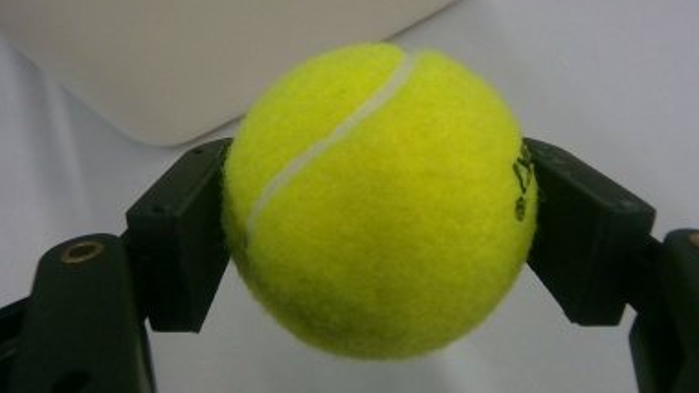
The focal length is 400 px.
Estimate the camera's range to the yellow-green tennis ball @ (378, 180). 70 mm
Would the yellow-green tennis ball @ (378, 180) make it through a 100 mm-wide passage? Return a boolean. True
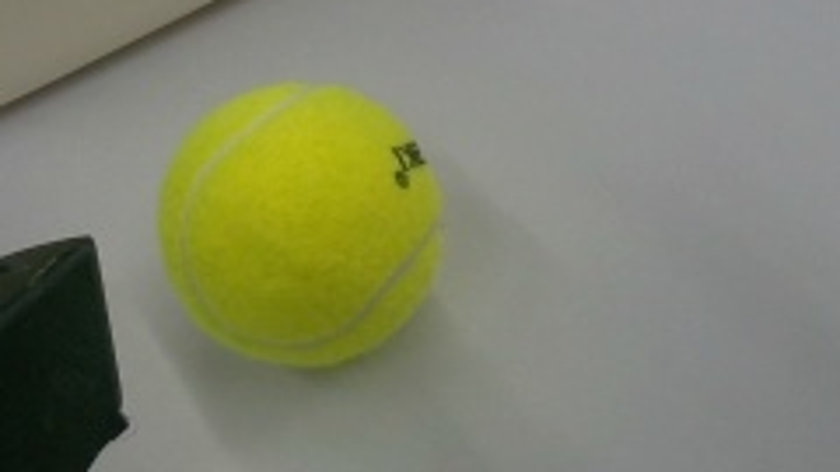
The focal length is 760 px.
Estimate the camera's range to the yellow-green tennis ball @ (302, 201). 154 mm
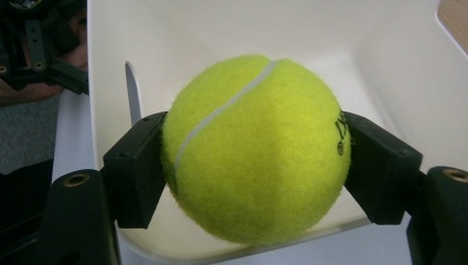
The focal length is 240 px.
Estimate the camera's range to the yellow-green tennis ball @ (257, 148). 70 mm
